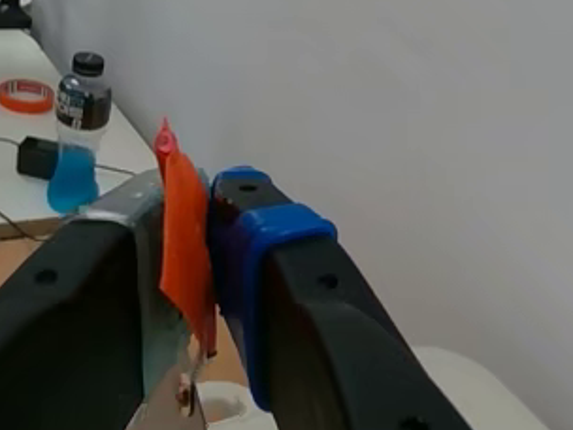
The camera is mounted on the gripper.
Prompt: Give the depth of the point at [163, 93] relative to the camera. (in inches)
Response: Depth: 45.7 in.

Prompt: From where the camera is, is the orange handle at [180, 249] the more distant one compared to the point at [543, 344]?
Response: No.

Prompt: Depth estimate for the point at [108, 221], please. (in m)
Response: 0.104 m.

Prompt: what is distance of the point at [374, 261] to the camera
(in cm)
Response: The camera is 81.8 cm from the point at [374, 261].

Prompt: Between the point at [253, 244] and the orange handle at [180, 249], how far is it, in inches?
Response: About 0.6 in, straight-line.

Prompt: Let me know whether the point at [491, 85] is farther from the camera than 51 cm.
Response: Yes.

